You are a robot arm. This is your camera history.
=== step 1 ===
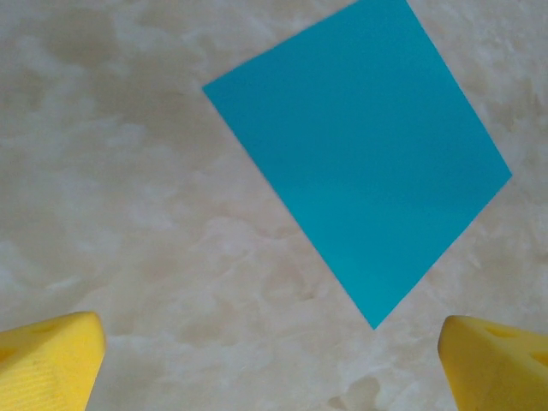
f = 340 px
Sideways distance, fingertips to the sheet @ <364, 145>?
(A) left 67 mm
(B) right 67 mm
B
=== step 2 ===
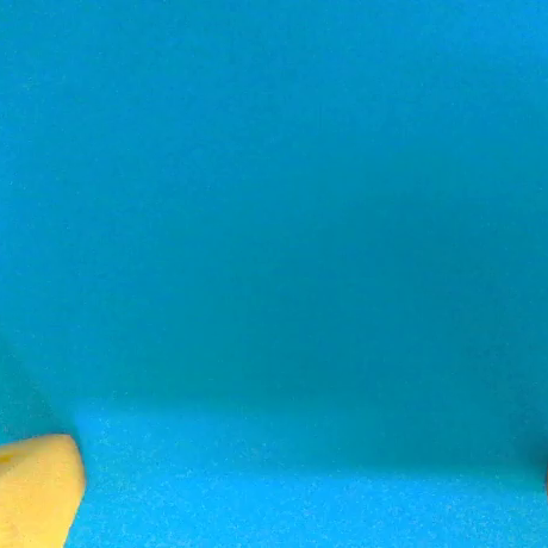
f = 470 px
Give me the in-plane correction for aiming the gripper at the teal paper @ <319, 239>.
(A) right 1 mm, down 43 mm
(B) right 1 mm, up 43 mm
B
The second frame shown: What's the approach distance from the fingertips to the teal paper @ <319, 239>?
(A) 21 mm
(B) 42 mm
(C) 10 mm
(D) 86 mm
C
